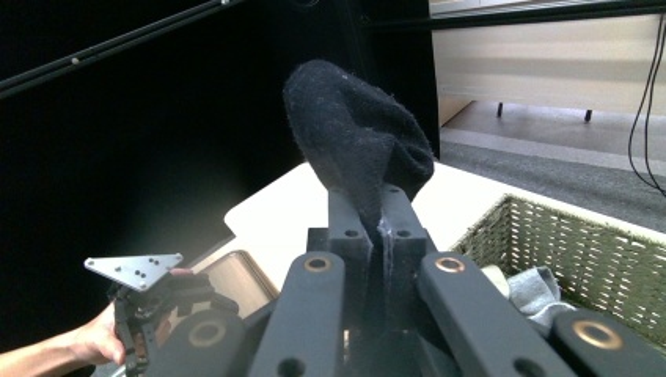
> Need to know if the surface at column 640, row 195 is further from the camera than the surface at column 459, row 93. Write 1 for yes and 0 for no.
0
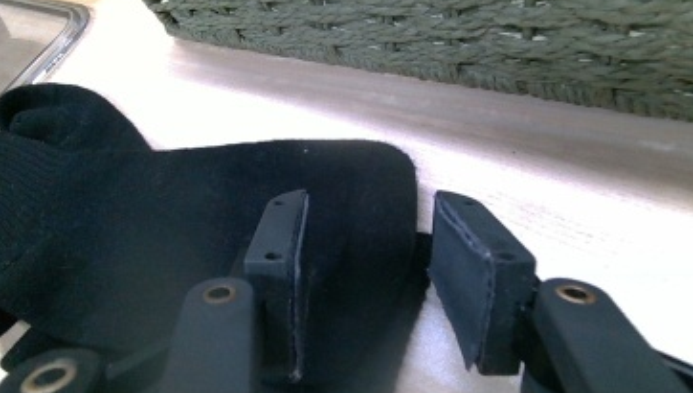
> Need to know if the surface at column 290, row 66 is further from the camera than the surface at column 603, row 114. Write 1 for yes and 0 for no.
1
